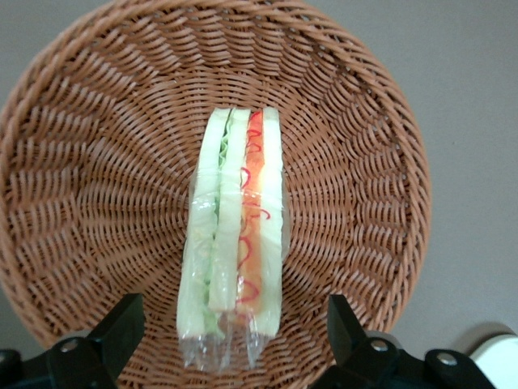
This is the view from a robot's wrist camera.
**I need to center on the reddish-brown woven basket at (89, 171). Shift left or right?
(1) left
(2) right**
(1)

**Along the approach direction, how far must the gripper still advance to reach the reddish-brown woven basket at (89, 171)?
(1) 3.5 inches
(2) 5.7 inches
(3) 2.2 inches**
(1)

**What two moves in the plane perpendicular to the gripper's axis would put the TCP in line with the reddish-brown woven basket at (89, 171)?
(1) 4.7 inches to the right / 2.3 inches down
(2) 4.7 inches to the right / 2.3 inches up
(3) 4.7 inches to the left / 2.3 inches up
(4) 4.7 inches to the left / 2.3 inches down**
(3)

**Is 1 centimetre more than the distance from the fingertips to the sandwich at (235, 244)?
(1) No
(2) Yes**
(1)

